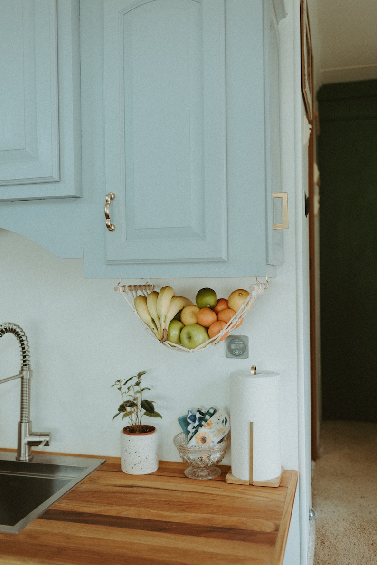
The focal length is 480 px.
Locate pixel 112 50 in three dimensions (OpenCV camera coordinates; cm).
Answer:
(-18, -56, 115)

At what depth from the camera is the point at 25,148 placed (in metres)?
1.18

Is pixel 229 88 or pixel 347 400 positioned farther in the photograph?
pixel 347 400

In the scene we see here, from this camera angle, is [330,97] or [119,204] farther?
[330,97]

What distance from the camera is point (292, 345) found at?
1.38 metres

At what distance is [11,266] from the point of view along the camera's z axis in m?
1.61

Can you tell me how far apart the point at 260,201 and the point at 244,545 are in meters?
0.73

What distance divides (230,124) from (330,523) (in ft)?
6.30

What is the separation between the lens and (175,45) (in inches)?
44.0

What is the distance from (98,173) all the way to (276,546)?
3.02 feet

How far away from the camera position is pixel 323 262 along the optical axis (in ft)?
12.7

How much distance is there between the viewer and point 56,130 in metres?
1.17

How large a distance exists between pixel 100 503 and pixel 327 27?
110 inches

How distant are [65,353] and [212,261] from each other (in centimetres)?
72

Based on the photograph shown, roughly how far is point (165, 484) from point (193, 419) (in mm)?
192

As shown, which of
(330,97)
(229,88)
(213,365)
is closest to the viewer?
(229,88)

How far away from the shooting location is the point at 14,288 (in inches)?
63.6

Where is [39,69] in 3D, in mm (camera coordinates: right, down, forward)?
(-364, -523, 1170)

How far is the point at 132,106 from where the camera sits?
3.76ft

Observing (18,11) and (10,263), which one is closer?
(18,11)

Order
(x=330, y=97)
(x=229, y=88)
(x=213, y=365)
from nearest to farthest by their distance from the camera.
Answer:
(x=229, y=88) < (x=213, y=365) < (x=330, y=97)

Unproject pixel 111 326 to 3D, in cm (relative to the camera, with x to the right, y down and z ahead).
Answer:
(-25, 14, 153)

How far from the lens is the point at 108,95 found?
1.16m
